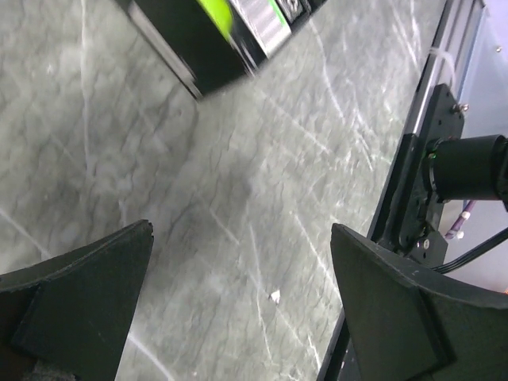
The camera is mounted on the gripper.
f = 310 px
### The black-and-lime pack near (212, 41) sideways from the fingers: how far?
Left: 13 mm.

